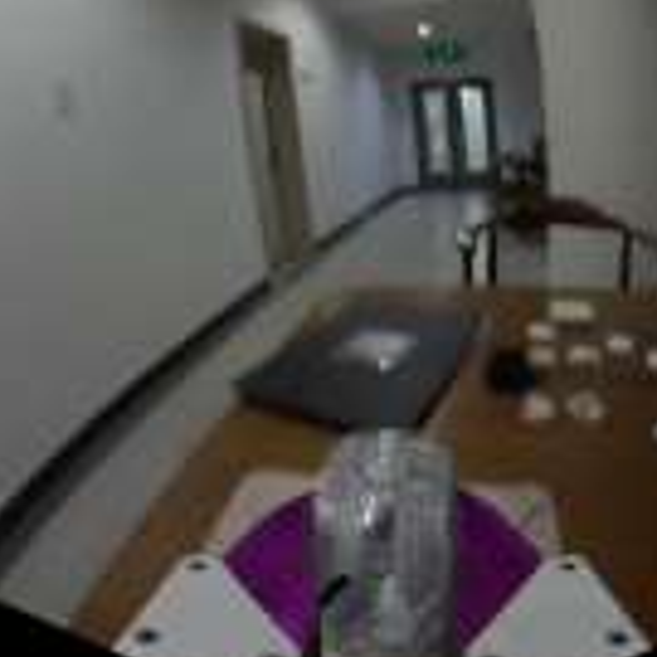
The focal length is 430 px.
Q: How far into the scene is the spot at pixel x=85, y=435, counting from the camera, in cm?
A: 165 cm
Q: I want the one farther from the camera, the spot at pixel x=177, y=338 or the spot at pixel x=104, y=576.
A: the spot at pixel x=177, y=338
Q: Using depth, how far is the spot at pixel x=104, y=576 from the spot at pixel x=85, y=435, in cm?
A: 168 cm
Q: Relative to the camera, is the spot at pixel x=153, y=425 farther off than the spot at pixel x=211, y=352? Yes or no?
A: no
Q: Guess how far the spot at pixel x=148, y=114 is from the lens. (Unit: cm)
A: 184 cm
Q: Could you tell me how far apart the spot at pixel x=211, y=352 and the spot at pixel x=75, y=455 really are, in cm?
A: 107 cm
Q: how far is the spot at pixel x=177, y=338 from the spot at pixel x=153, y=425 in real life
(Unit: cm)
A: 59 cm
